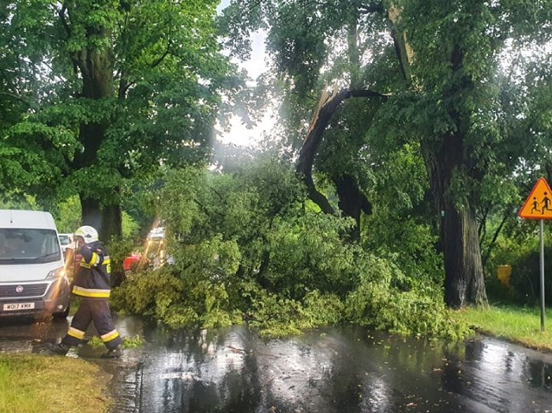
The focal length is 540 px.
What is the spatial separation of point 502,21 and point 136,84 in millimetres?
10788

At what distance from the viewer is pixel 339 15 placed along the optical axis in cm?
1385

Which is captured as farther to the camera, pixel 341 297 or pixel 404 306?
pixel 341 297

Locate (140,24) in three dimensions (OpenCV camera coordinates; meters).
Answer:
(-4.15, -5.61, 16.93)

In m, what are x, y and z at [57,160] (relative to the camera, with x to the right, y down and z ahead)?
(-6.05, -1.27, 15.43)

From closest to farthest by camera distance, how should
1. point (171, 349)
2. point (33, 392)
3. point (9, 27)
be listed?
1. point (33, 392)
2. point (171, 349)
3. point (9, 27)

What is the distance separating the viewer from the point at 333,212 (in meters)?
16.6

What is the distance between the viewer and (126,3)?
16.8 m

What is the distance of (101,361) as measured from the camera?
780 centimetres

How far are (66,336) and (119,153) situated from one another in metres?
7.59

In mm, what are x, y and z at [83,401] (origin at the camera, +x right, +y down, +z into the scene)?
(-2033, 2067, 5867)

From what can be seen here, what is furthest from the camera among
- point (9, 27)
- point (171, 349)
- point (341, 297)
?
point (9, 27)

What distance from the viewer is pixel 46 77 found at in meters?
16.1

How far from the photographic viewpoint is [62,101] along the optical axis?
1566cm

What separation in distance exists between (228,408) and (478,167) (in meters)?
8.39

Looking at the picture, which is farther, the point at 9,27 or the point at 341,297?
the point at 9,27

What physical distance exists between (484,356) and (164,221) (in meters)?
7.27

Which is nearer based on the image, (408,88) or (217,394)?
(217,394)

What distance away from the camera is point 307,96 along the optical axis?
679 inches

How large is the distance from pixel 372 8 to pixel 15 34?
9607mm

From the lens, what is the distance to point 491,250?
18.2 m

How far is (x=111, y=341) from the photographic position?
8.07 metres

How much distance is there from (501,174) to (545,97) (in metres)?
2.30
